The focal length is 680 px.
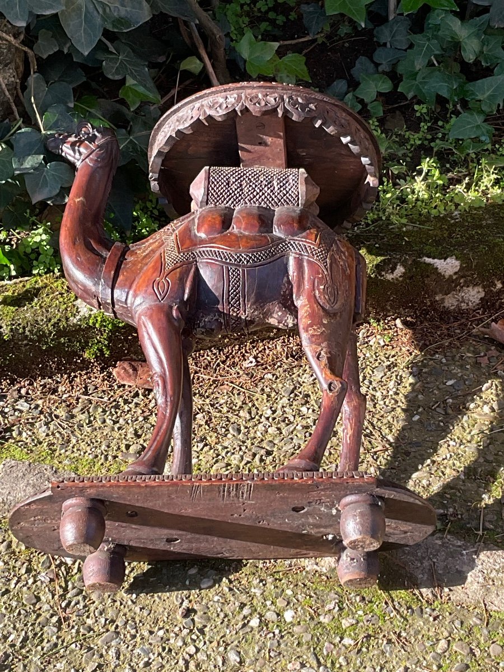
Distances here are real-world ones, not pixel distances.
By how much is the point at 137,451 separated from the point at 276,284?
890mm

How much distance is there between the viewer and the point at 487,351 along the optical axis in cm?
267

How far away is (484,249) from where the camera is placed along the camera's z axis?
2746 millimetres

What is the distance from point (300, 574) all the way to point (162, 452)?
24.1 inches

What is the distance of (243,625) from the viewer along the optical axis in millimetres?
1847

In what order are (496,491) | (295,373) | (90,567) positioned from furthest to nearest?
1. (295,373)
2. (496,491)
3. (90,567)

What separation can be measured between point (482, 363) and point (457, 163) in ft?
3.71

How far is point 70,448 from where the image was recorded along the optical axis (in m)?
2.41

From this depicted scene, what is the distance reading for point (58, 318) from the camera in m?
2.65

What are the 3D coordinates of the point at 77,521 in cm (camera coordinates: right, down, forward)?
(-38, 41, 150)

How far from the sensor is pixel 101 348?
2725mm

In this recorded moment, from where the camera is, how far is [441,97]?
11.5ft

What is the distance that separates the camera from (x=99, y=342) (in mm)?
2715

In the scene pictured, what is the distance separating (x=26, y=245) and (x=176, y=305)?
1.28 meters

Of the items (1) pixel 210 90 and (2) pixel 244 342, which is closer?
(1) pixel 210 90

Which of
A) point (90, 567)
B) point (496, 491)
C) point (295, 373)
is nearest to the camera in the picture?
point (90, 567)

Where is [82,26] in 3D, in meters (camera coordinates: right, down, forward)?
(-0.61, -1.12, 2.47)

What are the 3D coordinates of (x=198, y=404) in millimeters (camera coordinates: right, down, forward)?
(-202, 259, 2582)

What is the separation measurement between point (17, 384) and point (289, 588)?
1390mm

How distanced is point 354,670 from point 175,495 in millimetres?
679

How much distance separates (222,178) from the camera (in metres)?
2.03

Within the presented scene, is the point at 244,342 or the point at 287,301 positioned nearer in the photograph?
the point at 287,301

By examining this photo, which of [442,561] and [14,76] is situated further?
[14,76]
